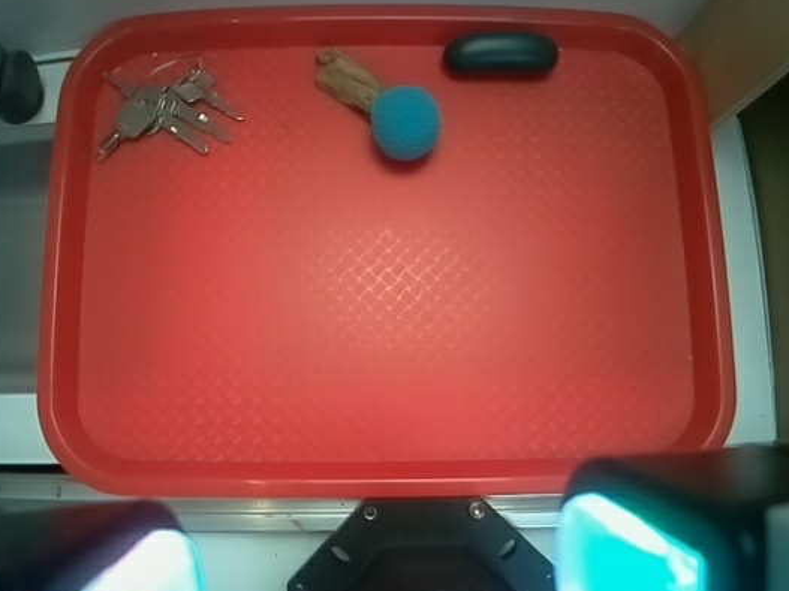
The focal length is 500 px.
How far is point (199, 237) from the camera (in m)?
0.30
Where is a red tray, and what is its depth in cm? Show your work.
Location: (378, 470)
Opposite edges: (45, 252), (722, 252)
Span in the image = 722 - 45 = 677 px
True span ≈ 40.3 cm
Depth = focal length × true span / span in the image = 500 × 40.3 / 677 = 29.8 cm
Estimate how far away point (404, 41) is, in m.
0.31
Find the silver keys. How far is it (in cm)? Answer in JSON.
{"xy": [162, 109], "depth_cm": 30.0}
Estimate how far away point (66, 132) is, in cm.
28.8
